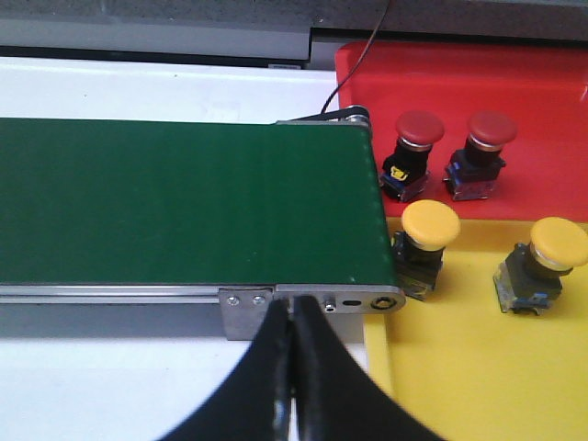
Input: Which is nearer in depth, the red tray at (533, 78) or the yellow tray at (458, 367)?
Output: The yellow tray
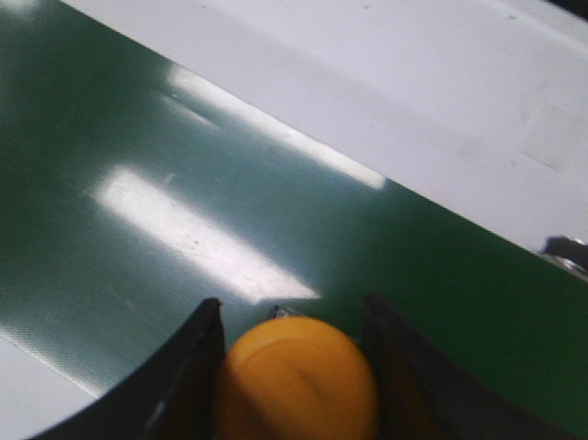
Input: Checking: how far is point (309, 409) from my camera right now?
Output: 0.092 metres
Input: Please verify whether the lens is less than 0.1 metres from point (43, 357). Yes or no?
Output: No
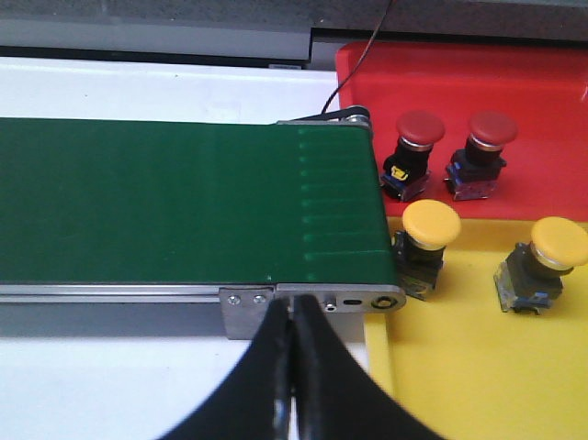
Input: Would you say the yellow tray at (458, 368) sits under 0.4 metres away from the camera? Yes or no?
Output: Yes
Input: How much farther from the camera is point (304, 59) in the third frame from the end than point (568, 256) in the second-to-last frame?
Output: 0.311 metres
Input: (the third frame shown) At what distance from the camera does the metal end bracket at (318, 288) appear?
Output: 0.271 metres
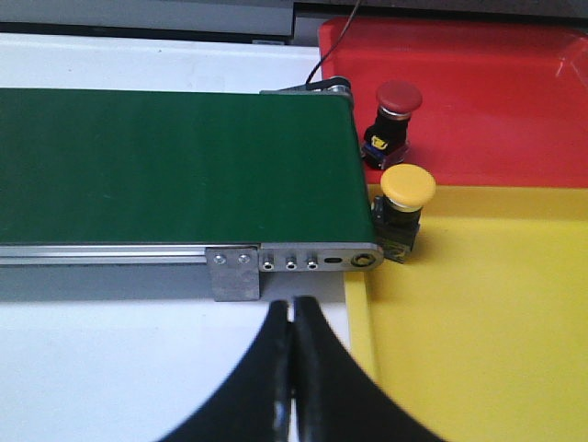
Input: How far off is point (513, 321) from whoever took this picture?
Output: 0.335 metres
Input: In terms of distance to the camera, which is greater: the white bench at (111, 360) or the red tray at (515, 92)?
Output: The red tray
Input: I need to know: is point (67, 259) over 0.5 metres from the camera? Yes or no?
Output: No
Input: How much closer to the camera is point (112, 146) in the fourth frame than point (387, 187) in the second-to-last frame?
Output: 0.069 metres
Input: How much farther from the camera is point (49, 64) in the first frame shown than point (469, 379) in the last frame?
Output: 0.220 metres
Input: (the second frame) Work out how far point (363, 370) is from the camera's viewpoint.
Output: 0.098 metres
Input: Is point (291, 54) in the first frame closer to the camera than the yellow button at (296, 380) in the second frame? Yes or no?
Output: No
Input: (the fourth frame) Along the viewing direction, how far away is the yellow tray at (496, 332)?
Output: 0.329 metres
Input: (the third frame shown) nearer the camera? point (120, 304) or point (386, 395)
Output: Point (386, 395)
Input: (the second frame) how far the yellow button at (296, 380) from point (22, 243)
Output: 0.171 metres
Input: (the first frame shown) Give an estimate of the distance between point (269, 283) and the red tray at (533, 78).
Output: 0.437 metres
